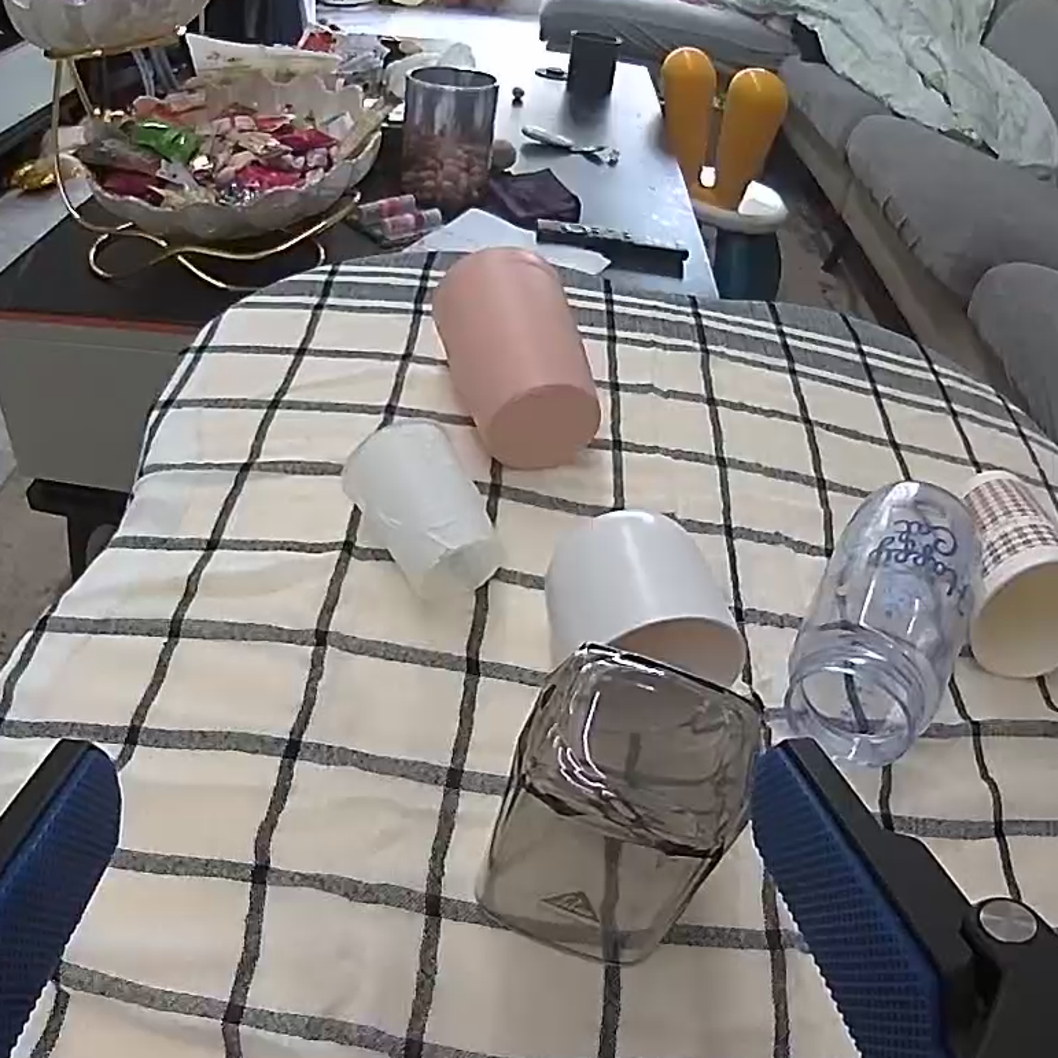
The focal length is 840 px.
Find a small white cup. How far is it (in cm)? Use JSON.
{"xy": [631, 579], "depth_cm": 28.9}
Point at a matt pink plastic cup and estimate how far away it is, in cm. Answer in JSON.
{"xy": [516, 362], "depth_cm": 39.2}
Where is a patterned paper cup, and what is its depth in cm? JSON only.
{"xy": [1043, 604], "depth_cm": 31.2}
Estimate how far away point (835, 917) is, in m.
0.081
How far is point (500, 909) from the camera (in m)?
0.254
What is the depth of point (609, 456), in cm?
43.5
